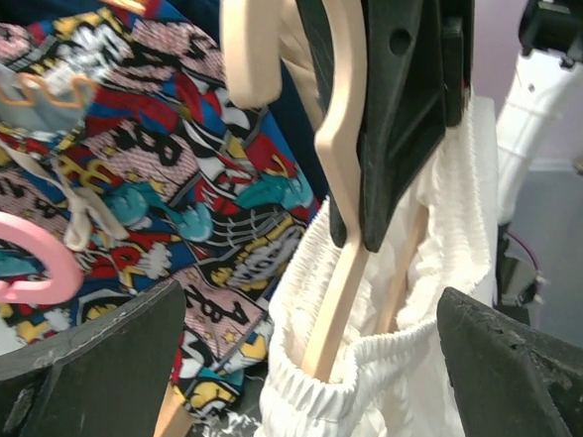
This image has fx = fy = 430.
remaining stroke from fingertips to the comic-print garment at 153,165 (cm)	25.7
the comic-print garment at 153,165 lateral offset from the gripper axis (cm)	16.2 left
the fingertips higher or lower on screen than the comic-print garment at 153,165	lower
